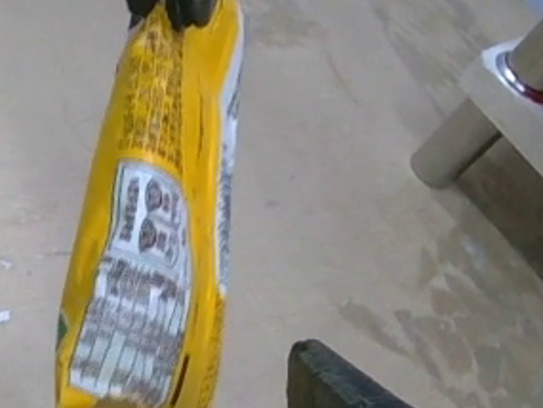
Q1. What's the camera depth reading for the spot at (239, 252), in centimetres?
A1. 33.1

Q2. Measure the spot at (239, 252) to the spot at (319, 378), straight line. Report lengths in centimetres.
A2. 20.9

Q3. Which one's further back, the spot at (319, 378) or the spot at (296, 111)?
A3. spot at (296, 111)

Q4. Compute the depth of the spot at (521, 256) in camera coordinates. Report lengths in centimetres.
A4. 42.5

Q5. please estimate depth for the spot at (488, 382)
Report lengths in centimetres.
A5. 35.7

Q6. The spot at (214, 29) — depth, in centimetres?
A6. 17.4

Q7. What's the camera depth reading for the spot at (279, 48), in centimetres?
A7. 43.3

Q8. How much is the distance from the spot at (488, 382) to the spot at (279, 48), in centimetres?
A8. 19.1

